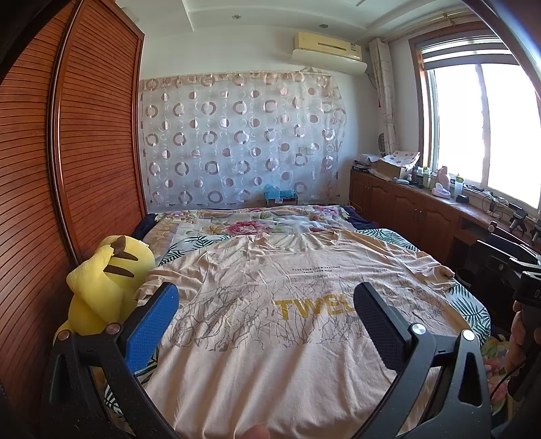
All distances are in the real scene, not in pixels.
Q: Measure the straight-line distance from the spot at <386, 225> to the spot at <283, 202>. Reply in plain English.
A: It's about 105 cm.
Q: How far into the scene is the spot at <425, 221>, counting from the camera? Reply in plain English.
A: It's roughly 127 cm from the lens.
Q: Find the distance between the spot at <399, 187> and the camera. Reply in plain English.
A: 154 cm from the camera.
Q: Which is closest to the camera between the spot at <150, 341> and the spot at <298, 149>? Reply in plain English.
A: That would be the spot at <150, 341>.
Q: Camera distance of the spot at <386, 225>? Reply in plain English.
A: It's 175 cm away.
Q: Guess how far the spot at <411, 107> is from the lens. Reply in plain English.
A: Approximately 155 cm.
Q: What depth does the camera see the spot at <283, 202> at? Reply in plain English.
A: Maybe 210 cm.
